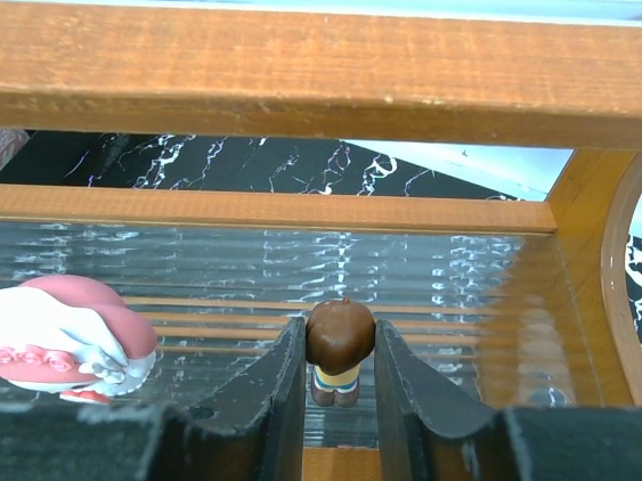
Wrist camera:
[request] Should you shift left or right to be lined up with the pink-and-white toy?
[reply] left
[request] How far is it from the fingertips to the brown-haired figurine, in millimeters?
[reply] 11 mm
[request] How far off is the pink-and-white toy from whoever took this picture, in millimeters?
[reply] 129 mm
